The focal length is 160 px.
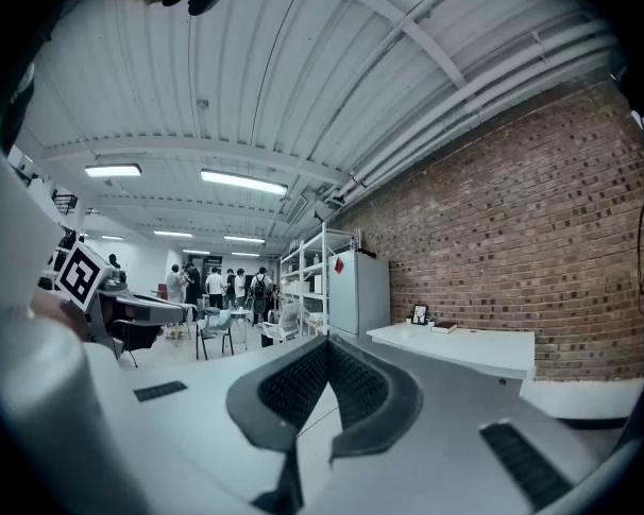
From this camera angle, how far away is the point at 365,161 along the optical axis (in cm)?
215.3

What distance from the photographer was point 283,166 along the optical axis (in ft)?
6.600

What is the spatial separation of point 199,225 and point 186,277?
1663 mm

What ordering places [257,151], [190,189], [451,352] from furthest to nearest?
[190,189] → [257,151] → [451,352]

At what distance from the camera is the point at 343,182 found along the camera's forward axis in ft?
7.839

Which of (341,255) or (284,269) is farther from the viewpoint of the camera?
(284,269)

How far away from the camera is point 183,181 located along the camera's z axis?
7.751 ft

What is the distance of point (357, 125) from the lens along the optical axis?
154.8 centimetres

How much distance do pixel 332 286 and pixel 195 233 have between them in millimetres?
4909

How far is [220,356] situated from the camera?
2.124m

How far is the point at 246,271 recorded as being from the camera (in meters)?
4.970

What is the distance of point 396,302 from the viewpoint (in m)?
1.761

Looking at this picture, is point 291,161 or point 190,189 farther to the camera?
point 190,189

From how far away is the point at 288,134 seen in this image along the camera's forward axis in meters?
1.693

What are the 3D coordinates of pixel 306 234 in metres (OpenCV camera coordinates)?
(-0.456, -0.690, 4.708)

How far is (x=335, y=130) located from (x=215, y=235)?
470.4 cm

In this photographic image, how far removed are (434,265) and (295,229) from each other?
12.793ft

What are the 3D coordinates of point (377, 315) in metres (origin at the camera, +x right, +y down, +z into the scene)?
(0.608, 0.641, 1.650)

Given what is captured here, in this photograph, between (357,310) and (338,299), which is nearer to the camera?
(357,310)

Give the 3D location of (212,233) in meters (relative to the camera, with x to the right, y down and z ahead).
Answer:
(-3.533, -0.781, 4.603)

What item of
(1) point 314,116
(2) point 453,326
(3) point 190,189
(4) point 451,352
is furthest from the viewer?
(3) point 190,189

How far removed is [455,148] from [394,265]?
146.7 centimetres

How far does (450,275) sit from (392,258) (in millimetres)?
732
